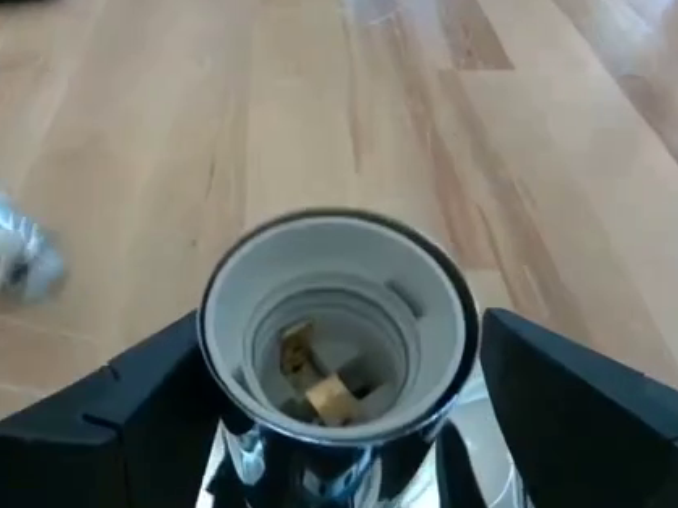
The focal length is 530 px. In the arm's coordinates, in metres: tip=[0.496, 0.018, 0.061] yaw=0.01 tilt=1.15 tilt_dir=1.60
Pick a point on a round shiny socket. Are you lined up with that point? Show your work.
Round shiny socket: pixel (335, 334)
Going straight down, the gripper lands at: (358, 332)
Error right in the picture ≈ -0.004 m
Error up in the picture ≈ -0.002 m
Picture right, in the arm's axes = (cos(yaw), sin(yaw)) = (cos(0.01), sin(0.01)) = (1.000, 0.010)
Picture up, in the arm's axes = (-sin(yaw), cos(yaw)) = (-0.010, 1.000)
Move = error right · picture right + error up · picture up = -0.004 · (1.000, 0.010) + (-0.002) · (-0.010, 1.000) = (-0.004, -0.002) m
New position = tip + move = (0.496, 0.018) + (-0.004, -0.002) = (0.492, 0.016) m
Distance to move = √((-0.004)² + (-0.002)²) = 0.004 m
Lined up (within 0.02 m)? 0.004 < 0.02, so yes
